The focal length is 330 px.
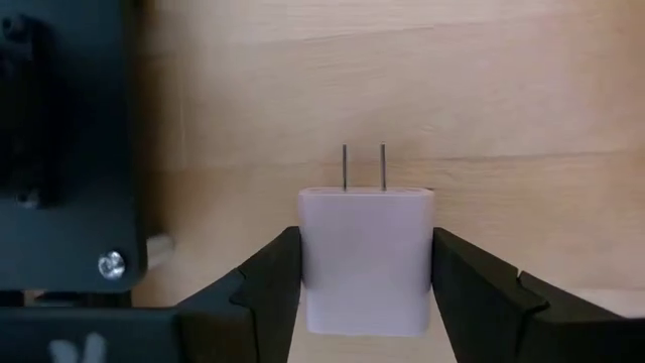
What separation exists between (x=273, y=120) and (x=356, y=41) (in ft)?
0.14

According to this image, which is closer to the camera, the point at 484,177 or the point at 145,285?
the point at 484,177

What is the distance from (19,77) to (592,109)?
0.18 m

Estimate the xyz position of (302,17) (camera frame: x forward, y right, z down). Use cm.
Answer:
(11.9, -0.8, -6.1)

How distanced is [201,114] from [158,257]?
0.06 metres

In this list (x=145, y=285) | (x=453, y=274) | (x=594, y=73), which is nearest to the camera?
(x=453, y=274)

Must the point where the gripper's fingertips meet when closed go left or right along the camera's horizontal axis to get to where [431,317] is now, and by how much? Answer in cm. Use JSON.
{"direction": "right", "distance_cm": 3.1}

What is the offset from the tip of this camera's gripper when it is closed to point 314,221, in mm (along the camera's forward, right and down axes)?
(-10, -13, -8)

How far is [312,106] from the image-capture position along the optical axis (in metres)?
0.12

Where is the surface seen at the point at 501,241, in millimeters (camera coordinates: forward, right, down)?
(118, 64, 21)

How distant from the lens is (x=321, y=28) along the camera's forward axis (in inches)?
4.66

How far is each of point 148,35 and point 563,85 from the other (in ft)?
0.50

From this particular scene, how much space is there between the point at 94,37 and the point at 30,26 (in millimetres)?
21

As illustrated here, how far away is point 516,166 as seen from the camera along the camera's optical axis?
0.378 ft

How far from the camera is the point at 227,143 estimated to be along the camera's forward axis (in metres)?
0.13

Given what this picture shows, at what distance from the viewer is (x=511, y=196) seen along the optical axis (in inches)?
4.58

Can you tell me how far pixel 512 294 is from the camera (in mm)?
63

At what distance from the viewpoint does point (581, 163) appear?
0.369 feet

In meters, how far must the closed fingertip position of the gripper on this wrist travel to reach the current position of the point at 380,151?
0.04

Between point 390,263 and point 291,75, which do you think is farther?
point 291,75

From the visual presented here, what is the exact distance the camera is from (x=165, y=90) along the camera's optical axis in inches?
5.04

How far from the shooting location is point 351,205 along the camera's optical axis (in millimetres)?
99

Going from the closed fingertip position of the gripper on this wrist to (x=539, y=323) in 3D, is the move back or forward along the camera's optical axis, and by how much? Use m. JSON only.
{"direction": "back", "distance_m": 0.055}

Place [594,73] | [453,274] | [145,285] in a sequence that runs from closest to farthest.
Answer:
[453,274]
[594,73]
[145,285]

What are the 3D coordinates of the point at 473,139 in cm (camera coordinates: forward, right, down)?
(11.6, 5.3, -1.6)

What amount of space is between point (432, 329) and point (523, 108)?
88 millimetres

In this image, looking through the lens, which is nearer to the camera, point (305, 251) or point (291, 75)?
point (305, 251)
